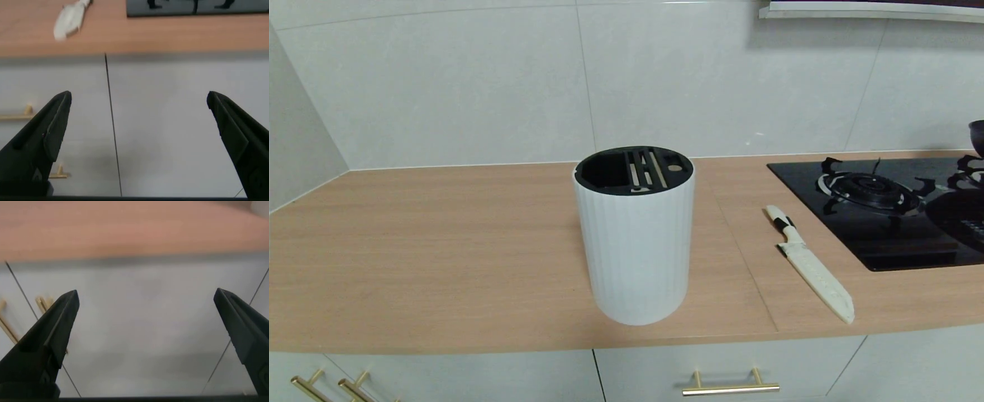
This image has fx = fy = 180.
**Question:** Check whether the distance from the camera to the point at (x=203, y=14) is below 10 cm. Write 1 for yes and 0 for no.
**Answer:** 0

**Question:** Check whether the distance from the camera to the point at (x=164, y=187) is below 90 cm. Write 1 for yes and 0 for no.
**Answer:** 1

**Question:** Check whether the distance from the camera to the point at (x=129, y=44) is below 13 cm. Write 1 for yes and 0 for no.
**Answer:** 0

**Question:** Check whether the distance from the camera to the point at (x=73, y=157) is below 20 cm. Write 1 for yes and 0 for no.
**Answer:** 0

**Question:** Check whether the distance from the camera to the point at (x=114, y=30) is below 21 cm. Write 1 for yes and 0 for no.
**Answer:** 0

